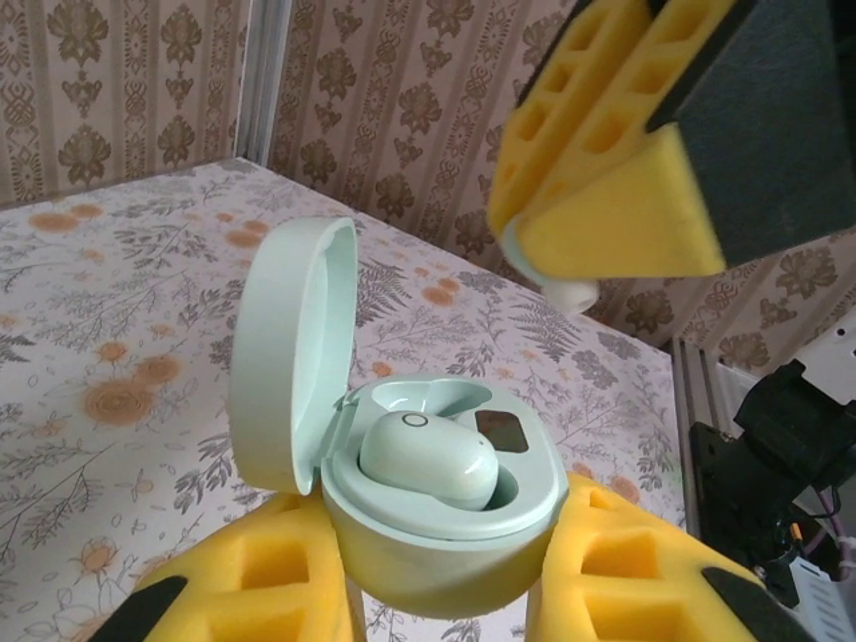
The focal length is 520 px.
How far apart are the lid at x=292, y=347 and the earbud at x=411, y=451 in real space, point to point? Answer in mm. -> 25 mm
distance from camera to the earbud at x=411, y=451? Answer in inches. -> Close to 3.0 in.
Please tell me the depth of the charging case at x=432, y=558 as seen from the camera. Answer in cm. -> It's 6.7 cm away.
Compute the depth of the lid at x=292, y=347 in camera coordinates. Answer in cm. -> Around 6.1 cm.
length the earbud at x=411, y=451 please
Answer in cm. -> 2.1 cm, roughly.
